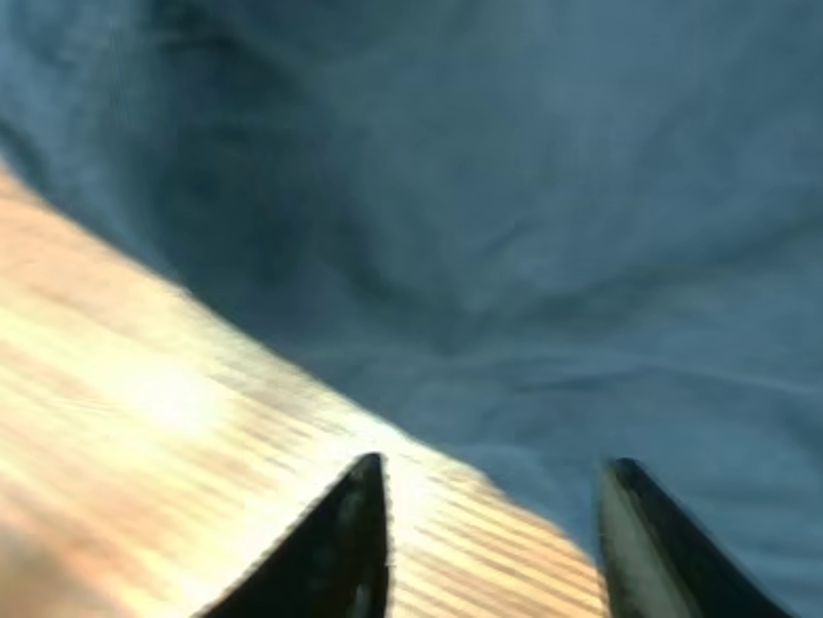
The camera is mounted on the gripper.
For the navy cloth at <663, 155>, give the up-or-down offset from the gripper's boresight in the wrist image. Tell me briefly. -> Nudge it 1 cm up.
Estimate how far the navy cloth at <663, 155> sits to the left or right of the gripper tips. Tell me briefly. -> Maybe 4 cm to the right.
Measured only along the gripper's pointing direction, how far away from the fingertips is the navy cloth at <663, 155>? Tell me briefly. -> Roughly 12 cm ahead of the tips.
